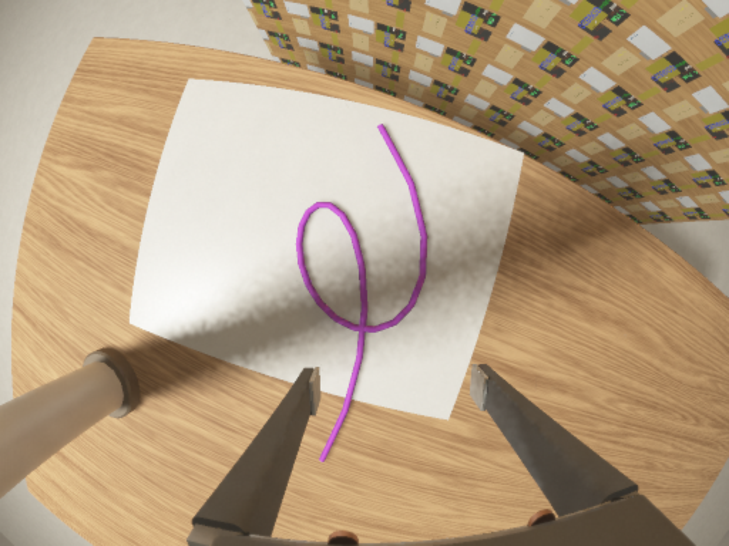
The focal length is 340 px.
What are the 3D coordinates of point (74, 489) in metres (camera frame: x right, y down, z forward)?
(-0.510, 0.382, 0.363)

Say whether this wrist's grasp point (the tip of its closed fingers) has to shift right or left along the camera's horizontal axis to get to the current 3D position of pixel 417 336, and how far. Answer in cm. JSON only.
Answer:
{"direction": "right", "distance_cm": 3.8}

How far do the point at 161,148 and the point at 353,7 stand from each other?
51.1 cm

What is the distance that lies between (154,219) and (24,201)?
1843mm

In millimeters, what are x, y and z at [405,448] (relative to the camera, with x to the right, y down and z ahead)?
(44, 191, 339)

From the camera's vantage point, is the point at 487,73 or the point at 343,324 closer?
the point at 343,324

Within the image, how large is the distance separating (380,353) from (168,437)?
0.29 meters

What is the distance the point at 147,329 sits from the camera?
0.34 meters

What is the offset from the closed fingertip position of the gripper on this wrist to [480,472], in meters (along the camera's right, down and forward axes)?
(0.122, 0.186, 0.194)

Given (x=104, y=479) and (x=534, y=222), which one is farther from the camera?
(x=104, y=479)

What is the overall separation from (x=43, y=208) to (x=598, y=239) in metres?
0.71

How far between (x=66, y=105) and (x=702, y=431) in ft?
3.69

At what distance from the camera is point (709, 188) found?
1.648 ft

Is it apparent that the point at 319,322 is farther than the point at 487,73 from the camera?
No

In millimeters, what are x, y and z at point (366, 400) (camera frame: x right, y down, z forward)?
(2, 130, 335)

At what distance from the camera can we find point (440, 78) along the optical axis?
0.73 meters

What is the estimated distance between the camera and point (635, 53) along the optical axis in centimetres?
34.1

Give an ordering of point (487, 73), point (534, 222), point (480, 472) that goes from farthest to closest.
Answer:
point (487, 73) → point (480, 472) → point (534, 222)

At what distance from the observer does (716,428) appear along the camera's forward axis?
0.34 metres

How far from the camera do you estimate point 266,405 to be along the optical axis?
1.111ft

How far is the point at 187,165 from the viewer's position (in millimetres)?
321

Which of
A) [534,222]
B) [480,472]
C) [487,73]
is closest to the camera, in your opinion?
[534,222]

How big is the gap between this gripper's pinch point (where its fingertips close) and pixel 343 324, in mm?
180

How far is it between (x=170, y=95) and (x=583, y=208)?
0.48 meters

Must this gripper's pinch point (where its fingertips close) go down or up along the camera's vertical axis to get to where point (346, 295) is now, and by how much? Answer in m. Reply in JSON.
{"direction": "up", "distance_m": 0.028}

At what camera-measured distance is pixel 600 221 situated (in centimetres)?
31.7

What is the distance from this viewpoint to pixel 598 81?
46.1cm
